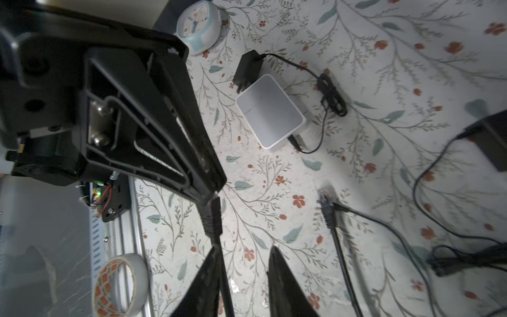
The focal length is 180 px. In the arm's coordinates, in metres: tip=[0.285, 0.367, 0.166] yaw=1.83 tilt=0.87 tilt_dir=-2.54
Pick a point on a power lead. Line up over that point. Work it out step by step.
Power lead: pixel (294, 142)
Spot straight below the gripper: (242, 256)
Offset right in the image ≈ 0.022 m
Offset up in the image ≈ 0.111 m
Image right, in the arm's axes = (cos(yaw), sin(yaw)) = (cos(1.83), sin(1.83)) = (-0.256, 0.967)
Image up, in the arm's axes = (-sin(yaw), cos(yaw)) = (-0.967, -0.256)
Move = offset right × image right + offset up × image up = 0.022 × (-0.256, 0.967) + 0.111 × (-0.967, -0.256) = (-0.113, -0.007) m
New position = tip + move = (0.285, 0.367) + (-0.113, -0.007) = (0.172, 0.360) m
Distance to move = √((-0.113)² + (-0.007)²) = 0.113 m
Lined up before the move (within 0.02 m)? 0.113 ≥ 0.02, so no
